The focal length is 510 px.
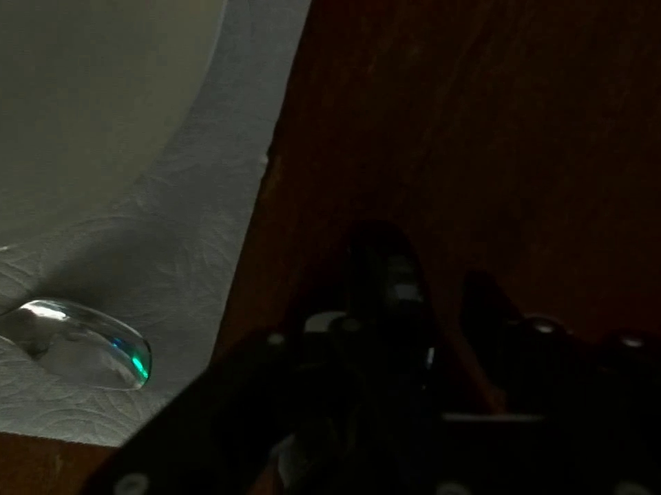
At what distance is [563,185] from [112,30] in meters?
0.19

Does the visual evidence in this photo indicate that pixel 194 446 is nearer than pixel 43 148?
Yes

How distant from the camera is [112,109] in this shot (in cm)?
17.3

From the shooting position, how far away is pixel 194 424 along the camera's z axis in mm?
91

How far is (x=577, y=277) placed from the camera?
246mm

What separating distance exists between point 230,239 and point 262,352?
0.11 metres

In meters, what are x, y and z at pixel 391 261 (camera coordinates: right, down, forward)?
(0.021, 0.005, 0.175)

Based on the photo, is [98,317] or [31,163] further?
[98,317]

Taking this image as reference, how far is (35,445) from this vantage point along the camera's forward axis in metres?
0.24

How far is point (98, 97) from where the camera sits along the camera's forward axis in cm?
17.2

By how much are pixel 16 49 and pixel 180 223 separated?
0.08 meters

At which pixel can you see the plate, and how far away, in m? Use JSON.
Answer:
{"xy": [46, 117], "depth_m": 0.175}

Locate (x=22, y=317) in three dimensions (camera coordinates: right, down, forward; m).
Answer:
(-0.129, 0.029, 0.210)

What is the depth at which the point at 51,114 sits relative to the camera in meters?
0.17

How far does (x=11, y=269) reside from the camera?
202 mm

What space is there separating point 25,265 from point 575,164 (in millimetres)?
235

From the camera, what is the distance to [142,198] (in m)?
0.20

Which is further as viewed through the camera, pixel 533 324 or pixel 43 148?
pixel 43 148
